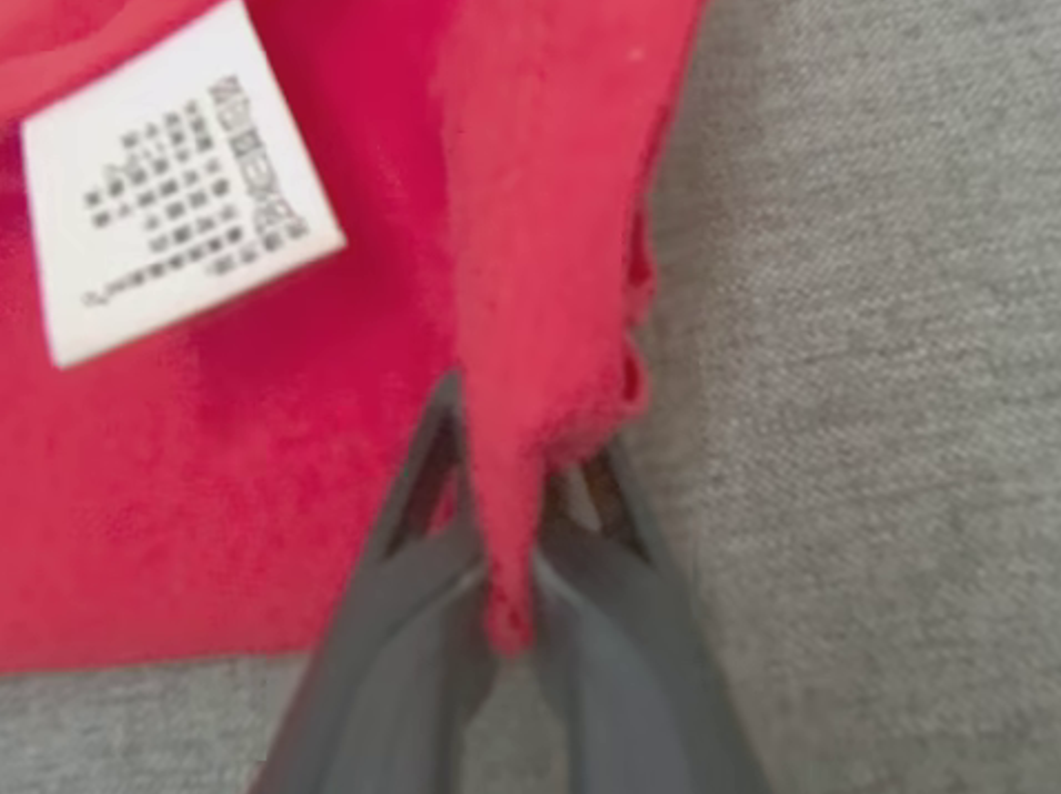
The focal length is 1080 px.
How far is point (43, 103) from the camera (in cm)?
11.3
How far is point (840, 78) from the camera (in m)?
0.122
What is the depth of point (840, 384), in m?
0.106
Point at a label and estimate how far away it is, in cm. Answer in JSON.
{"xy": [176, 174], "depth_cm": 10.2}
